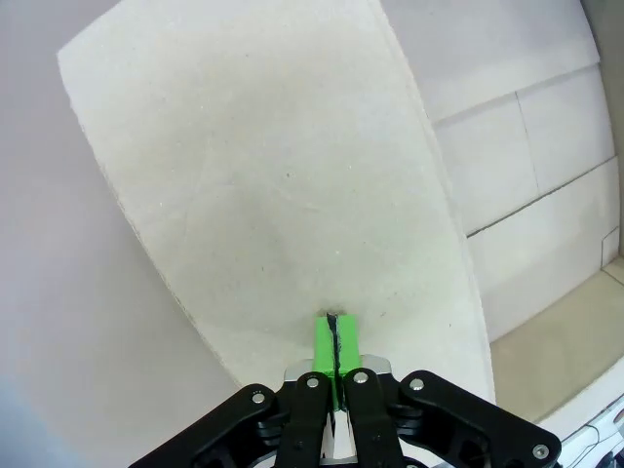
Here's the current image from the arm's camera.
From this vantage point, how far off is the surface at 447,30 in millimetres? 206 mm
When you look at this picture and think about how far things are from the camera, which would you say is nearer, the surface at 134,167 or the surface at 187,367? the surface at 134,167
The surface at 134,167 and the surface at 447,30: distance in millimetres? 222 mm
Distance of the surface at 303,81 from camera < 180 mm? Yes or no? yes
Not the pixel distance, the real one: how far is the surface at 12,239 from the surface at 303,81 in millimetres? 280 mm
Along the viewing direction, how far away is the surface at 104,340 in millimetres? 263 mm
Let me know the depth of the surface at 354,364. Report lengths in millimetres. 118 mm
